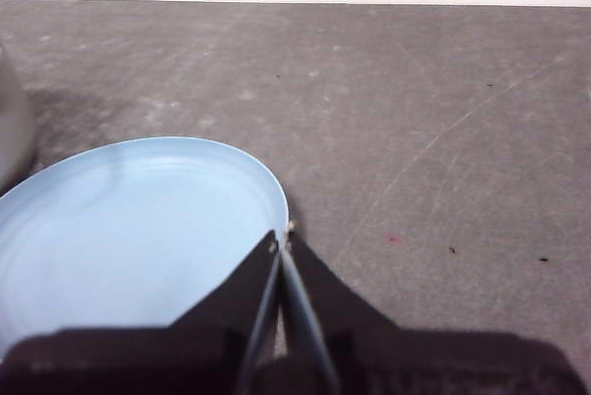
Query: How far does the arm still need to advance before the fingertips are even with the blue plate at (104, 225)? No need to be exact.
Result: 16 cm.
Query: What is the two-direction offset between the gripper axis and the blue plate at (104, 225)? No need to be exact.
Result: Shift 12 cm to the left and 9 cm down.
